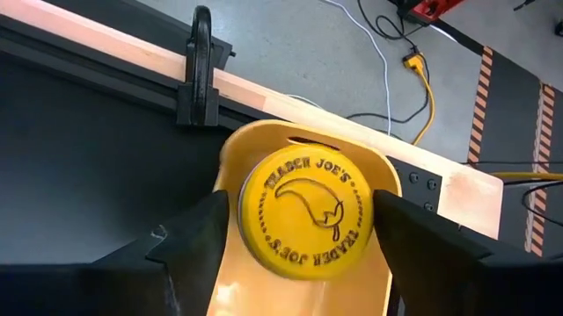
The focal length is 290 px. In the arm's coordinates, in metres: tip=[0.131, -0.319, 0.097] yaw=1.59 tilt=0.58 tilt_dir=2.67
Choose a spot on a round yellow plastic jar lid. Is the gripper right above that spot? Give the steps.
Round yellow plastic jar lid: at (306, 215)
Where the gripper would land: (308, 204)
Error right in the picture ~ -0.004 m
Error up in the picture ~ -0.004 m
Picture right, in the arm's axes = (cos(yaw), sin(yaw)) = (cos(1.59), sin(1.59)) = (-0.019, 1.000)
Picture up, in the arm's axes = (-sin(yaw), cos(yaw)) = (-1.000, -0.019)
Move = error right * picture right + error up * picture up = -0.004 * (-0.019, 1.000) + (-0.004) * (-1.000, -0.019) = (0.004, -0.004) m
Target = tip + move = (0.131, -0.319) + (0.004, -0.004) = (0.135, -0.323) m
Distance to move = sqrt(0.004**2 + (-0.004)**2) = 0.006 m
Lined up (within 0.02 m)? 0.006 < 0.02, so yes
